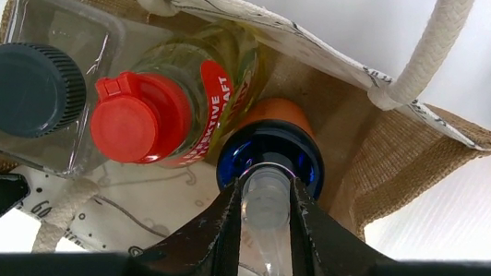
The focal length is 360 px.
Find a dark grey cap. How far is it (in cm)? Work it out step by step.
Location: (31, 84)
Endpoints: (32, 44), (32, 137)
Span in the image = 137 - 44 = 93 px
Actual span: about 3.3 cm
Depth = focal length * actual span / span in the image = 360 * 3.3 / 93 = 12.8 cm
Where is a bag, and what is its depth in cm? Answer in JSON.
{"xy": [389, 150], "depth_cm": 21.9}
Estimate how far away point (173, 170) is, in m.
0.237
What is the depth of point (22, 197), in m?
0.172
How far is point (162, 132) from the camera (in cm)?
11.1
